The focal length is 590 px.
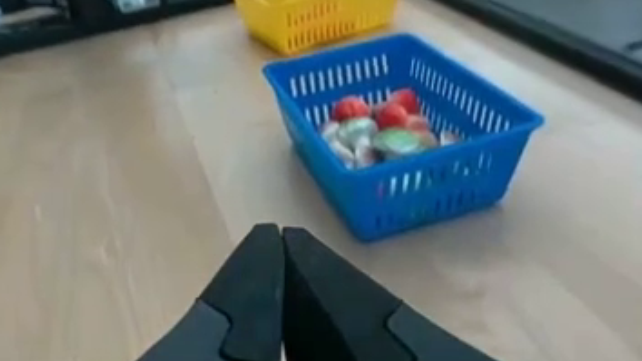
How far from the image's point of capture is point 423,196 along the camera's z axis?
0.322 meters

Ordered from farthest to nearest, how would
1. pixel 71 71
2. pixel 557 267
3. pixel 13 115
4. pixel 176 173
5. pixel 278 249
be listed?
pixel 71 71 > pixel 13 115 > pixel 176 173 > pixel 557 267 > pixel 278 249

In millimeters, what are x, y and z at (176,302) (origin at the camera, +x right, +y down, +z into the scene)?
(-76, 64, 305)

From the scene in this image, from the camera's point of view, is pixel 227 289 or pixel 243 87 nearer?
pixel 227 289

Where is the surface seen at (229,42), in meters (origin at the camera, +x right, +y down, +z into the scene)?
(-0.098, -0.146, 0.610)

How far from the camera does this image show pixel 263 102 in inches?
19.13

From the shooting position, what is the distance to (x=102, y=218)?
36.9 centimetres

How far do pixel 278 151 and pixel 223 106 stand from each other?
9.1cm

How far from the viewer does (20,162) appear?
1.433ft

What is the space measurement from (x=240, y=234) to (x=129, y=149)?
0.483ft

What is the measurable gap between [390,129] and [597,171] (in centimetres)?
12.3

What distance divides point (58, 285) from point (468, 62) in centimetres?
37.0

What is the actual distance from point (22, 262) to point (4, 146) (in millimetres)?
167

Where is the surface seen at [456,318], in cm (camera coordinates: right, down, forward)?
(6.1, 6.4, 29.0)

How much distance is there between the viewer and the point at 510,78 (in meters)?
0.486

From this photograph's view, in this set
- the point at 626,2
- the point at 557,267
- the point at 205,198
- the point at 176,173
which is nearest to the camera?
the point at 557,267

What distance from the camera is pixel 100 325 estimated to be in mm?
294

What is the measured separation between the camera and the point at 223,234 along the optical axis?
34.8 centimetres

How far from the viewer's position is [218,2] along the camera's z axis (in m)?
0.706

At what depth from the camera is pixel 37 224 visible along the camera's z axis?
368mm

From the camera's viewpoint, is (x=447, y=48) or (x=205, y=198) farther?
(x=447, y=48)

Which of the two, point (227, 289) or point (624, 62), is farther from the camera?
point (624, 62)

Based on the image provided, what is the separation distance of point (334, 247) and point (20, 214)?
215 mm
